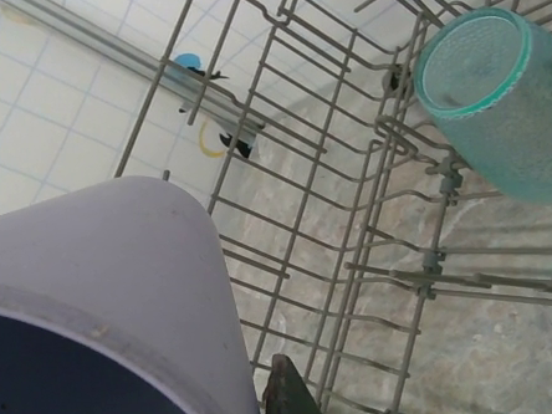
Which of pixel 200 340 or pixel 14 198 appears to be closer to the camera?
pixel 200 340

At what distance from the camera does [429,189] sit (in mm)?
429

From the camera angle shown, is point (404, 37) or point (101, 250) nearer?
point (101, 250)

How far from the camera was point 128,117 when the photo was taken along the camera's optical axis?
80.0cm

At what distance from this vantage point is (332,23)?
607mm

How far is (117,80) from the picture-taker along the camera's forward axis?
2.610 feet

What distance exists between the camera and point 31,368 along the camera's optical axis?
0.388 ft

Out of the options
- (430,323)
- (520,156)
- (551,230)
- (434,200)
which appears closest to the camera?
(520,156)

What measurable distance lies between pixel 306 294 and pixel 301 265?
4.3 centimetres

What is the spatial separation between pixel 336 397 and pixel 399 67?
1.013ft

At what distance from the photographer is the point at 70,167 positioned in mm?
744

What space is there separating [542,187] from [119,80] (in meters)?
0.70

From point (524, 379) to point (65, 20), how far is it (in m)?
0.76

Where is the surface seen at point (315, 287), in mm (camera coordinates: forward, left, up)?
(514, -40, -84)

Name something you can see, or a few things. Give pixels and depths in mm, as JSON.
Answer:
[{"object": "teal cup", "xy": [520, 110], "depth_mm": 215}, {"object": "lavender cup", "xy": [66, 277], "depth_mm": 59}]

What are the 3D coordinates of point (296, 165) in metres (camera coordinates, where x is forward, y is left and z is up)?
(0.670, -0.027, 0.056)

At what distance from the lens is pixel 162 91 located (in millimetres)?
834

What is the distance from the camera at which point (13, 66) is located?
71.5cm
